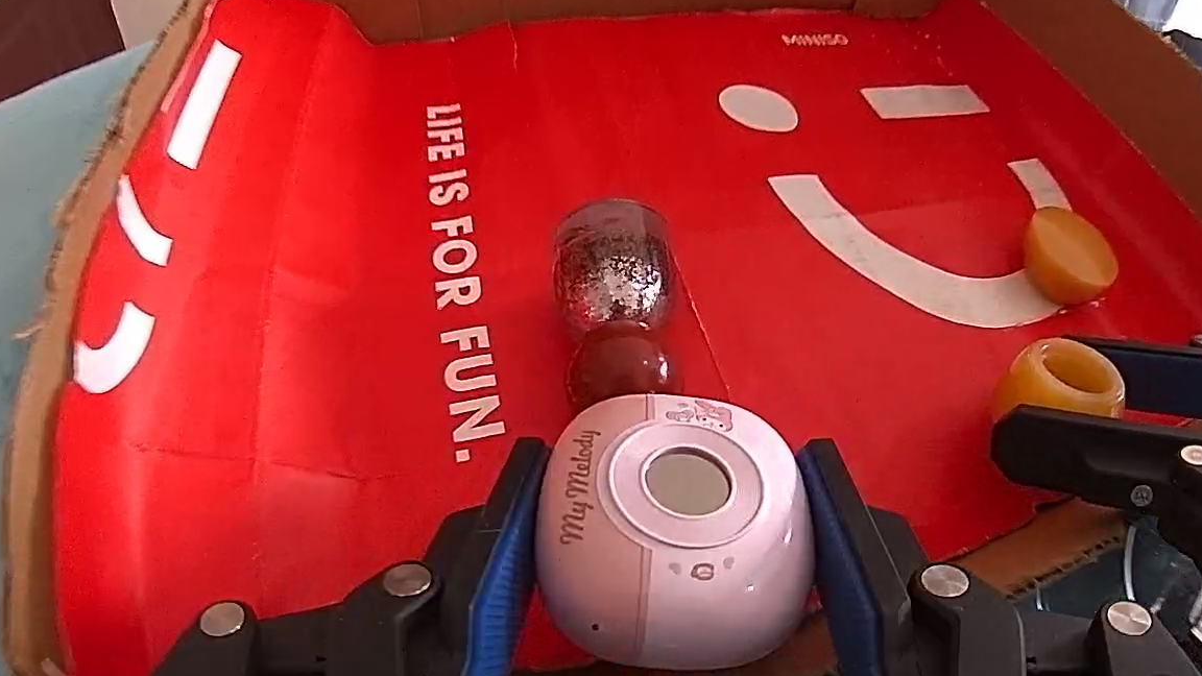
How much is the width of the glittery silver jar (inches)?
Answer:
Approx. 1.1 inches.
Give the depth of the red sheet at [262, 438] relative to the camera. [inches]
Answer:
Approx. 4.7 inches.
